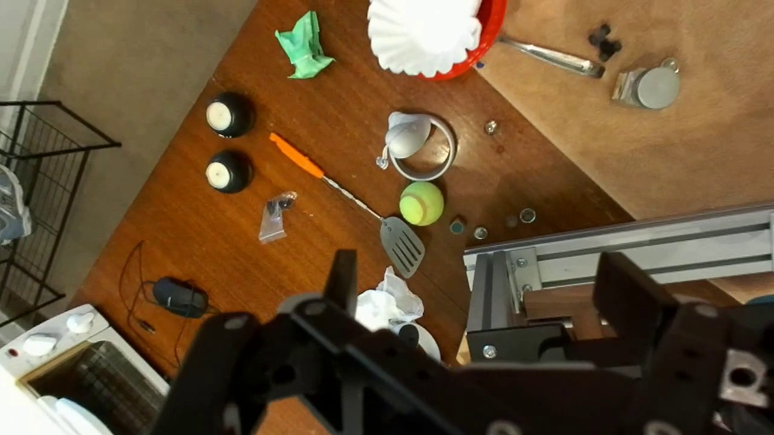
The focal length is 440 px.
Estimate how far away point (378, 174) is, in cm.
66.9
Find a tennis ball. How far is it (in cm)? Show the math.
Pixel: (420, 197)
Edge pixels: (400, 203), (444, 203)
Span in the image = 444 − 400 = 44 px
Physical span ≈ 6.1 cm
Distance from the camera = focal length × physical span ÷ span in the image = 440 × 6.1 ÷ 44 = 61.0 cm
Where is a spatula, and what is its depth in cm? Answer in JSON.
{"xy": [401, 243], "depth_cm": 67.0}
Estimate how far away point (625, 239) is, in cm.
57.5
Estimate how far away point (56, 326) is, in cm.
82.1
